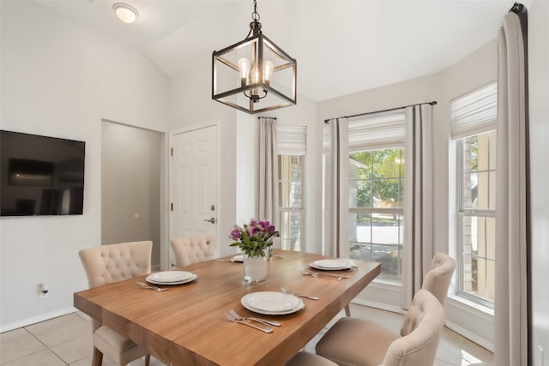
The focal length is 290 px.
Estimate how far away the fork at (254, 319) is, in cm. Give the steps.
Edges: (228, 313), (279, 326)
Actual size ~ 22.0 cm
Apparent size = sqrt((279 - 228)**2 + (326 - 313)**2) = 53 px
Distance from the camera = focal length * actual size / apparent size = 290 * 22.0 / 53 = 120.4 cm
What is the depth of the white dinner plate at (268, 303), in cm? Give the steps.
Edges: (240, 303), (304, 303)
Actual size ~ 29.1 cm
Apparent size = 304 - 240 = 64 px
Distance from the camera = focal length * actual size / apparent size = 290 * 29.1 / 64 = 131.9 cm
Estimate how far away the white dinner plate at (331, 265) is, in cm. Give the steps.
Edges: (309, 264), (353, 264)
Actual size ~ 31.5 cm
Apparent size = 353 - 309 = 44 px
Distance from the camera = focal length * actual size / apparent size = 290 * 31.5 / 44 = 207.6 cm
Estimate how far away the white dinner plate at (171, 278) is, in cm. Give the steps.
Edges: (145, 278), (197, 277)
Actual size ~ 29.9 cm
Apparent size = sqrt((197 - 145)**2 + (278 - 277)**2) = 52 px
Distance from the camera = focal length * actual size / apparent size = 290 * 29.9 / 52 = 166.8 cm
